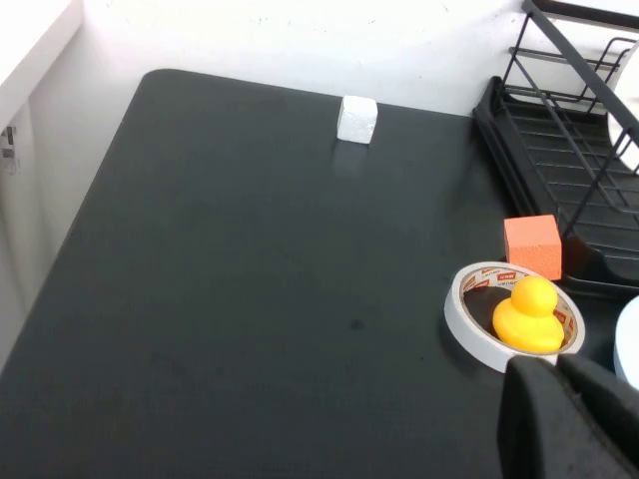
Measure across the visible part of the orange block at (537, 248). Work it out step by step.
Actual size ~ 4.0 cm
Endpoints: (507, 251), (560, 246)
Size in pixels = sqrt((560 - 507)**2 + (251 - 246)**2) = 53 px
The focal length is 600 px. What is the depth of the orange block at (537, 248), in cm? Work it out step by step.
Distance = focal length * actual size / size in pixels = 600 * 4.0 / 53 = 45.3 cm
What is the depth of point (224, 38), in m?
0.677
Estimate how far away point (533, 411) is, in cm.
9.2
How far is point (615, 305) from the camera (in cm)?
48.7
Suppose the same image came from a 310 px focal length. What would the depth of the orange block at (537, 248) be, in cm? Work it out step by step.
Distance = focal length * actual size / size in pixels = 310 * 4.0 / 53 = 23.4 cm
